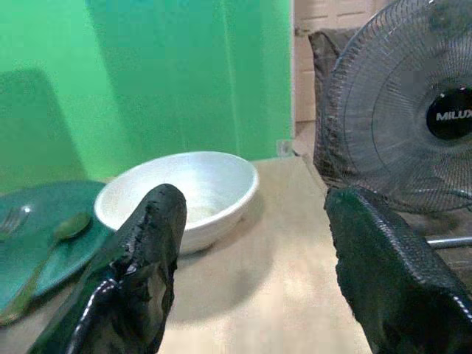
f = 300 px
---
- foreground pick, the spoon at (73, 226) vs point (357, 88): The spoon at (73, 226).
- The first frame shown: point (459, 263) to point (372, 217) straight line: 663 mm.
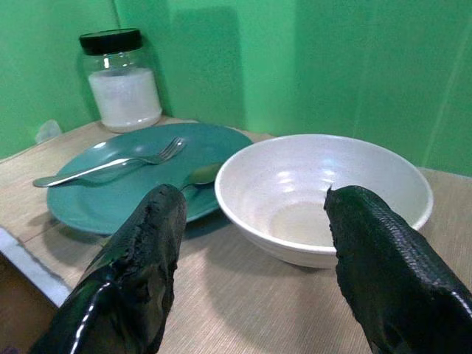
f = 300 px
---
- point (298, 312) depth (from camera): 211 mm.
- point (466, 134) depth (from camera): 296 mm.
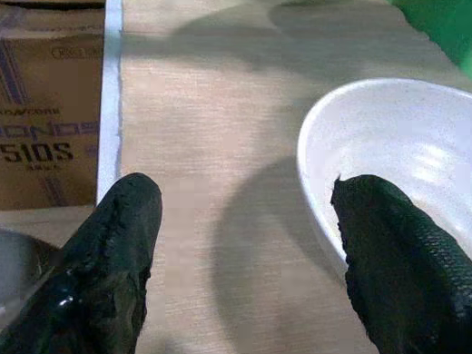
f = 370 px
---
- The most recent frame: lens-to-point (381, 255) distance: 76 mm.
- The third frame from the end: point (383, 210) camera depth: 77 mm.
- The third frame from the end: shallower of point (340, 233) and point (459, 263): Point (340, 233).
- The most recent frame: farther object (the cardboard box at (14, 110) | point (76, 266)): The cardboard box at (14, 110).
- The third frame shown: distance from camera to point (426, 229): 70 mm.
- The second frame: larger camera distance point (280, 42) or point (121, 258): Point (280, 42).
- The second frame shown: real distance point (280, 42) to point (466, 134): 232 mm.
